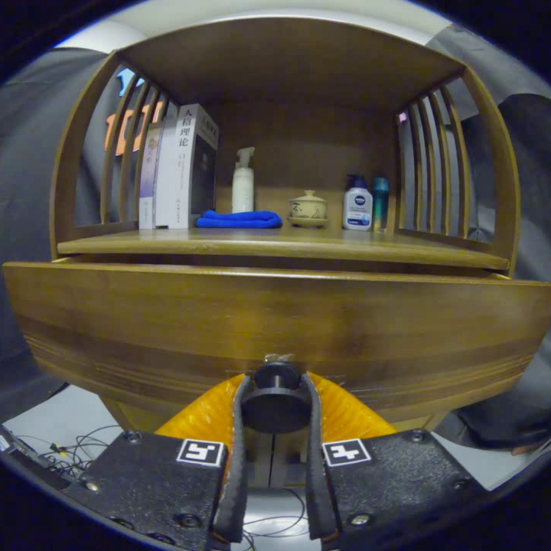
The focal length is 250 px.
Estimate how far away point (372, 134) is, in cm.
46.1
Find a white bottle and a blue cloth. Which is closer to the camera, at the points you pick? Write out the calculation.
White bottle: at (244, 173), depth ~ 46.1 cm
Blue cloth: at (261, 219), depth ~ 39.4 cm
Comparison: 39.4 < 46.1
Closer to the camera: blue cloth
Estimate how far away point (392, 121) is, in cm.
43.9
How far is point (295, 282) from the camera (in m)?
0.131
